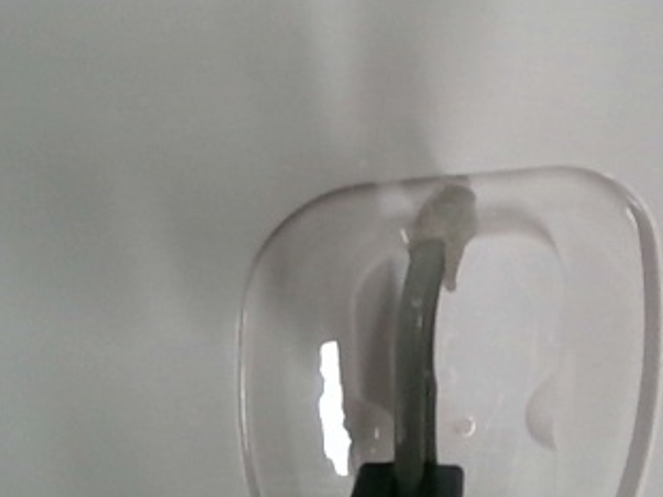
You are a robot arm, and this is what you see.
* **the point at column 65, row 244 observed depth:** 184 millimeters.
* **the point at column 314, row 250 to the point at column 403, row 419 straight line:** 41 millimeters.
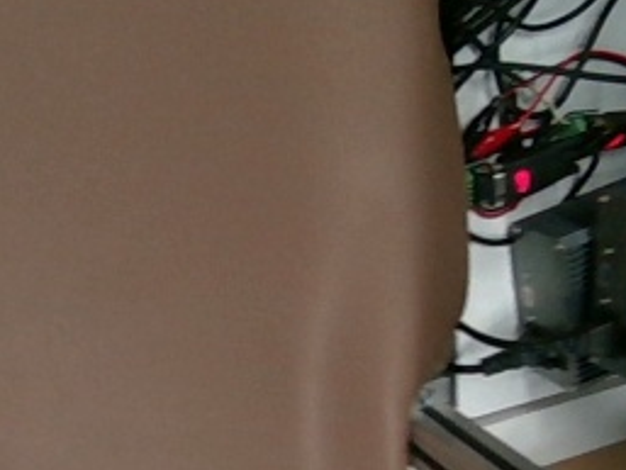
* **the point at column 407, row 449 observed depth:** 689 millimeters.
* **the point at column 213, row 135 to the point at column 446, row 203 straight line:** 179 millimeters.
